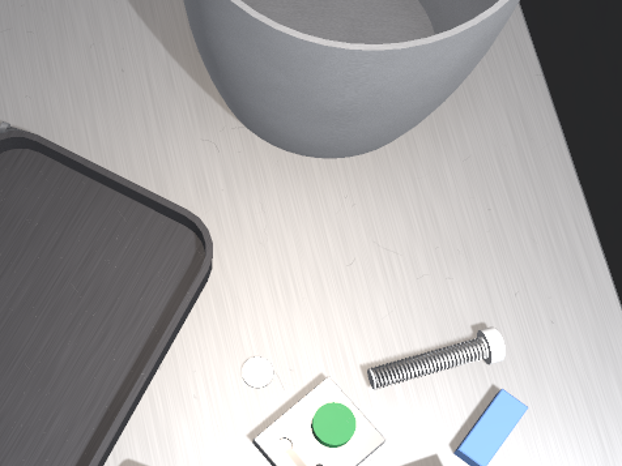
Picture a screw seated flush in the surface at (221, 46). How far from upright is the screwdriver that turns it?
86°
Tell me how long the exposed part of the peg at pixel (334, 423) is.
10 mm
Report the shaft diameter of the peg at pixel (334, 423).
29 mm
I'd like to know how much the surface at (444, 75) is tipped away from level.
87°
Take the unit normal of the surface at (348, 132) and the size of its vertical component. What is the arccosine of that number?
81°
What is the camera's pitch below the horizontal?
68°
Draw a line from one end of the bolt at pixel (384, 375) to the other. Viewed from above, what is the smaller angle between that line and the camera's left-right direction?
18°
